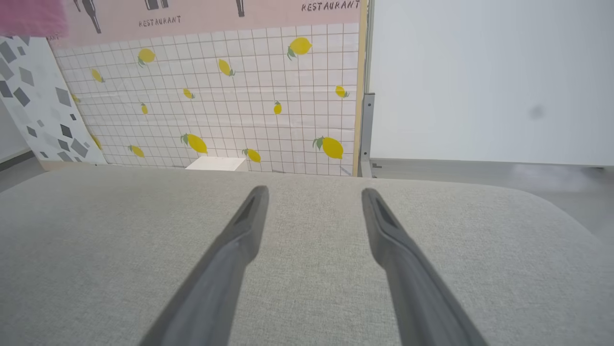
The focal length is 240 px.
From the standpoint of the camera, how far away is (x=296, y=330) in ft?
0.65

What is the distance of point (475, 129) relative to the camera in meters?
0.91

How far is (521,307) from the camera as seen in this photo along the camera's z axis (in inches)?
8.14

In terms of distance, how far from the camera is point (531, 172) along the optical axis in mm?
951

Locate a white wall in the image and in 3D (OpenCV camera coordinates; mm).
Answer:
(479, 81), at (606, -317, 827)

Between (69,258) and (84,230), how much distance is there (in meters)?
0.05

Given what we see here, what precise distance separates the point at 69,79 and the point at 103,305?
124.2 centimetres

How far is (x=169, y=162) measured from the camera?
108.8 cm

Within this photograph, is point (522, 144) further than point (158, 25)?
Yes

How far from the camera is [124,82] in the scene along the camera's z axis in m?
0.94

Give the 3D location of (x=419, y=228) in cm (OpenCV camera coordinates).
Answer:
(13.9, 7.1, 29.7)

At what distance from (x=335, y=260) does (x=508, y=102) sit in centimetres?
97.1

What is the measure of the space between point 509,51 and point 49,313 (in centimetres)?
119.8

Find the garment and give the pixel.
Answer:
[31, 17]

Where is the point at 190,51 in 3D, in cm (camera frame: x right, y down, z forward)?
(-41.6, -42.4, 83.0)

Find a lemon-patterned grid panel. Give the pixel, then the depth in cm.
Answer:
[216,96], 89.7 cm

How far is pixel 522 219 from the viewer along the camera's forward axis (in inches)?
12.30

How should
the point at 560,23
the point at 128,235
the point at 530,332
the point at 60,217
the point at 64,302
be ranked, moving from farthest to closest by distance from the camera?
the point at 560,23 > the point at 60,217 > the point at 128,235 > the point at 64,302 > the point at 530,332

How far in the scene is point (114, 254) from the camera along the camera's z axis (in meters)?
0.28

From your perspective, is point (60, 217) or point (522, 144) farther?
point (522, 144)
